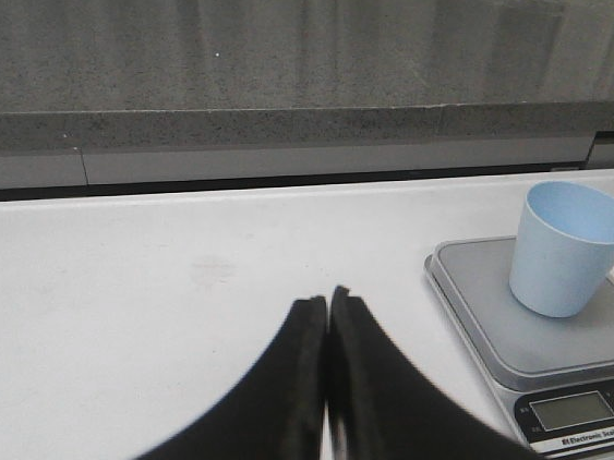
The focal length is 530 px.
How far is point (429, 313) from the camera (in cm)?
45.4
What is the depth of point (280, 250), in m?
0.51
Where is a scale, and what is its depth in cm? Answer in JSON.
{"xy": [581, 386], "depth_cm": 37.9}
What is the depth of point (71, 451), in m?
0.34
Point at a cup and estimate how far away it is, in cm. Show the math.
Location: (552, 261)
Opposite edges: (532, 310), (593, 189)
Apparent size = √((593 - 532)² + (310 - 189)²) = 136 px
True size ≈ 10.1 cm
Depth = focal length · true size / apparent size = 530 · 10.1 / 136 = 39.4 cm
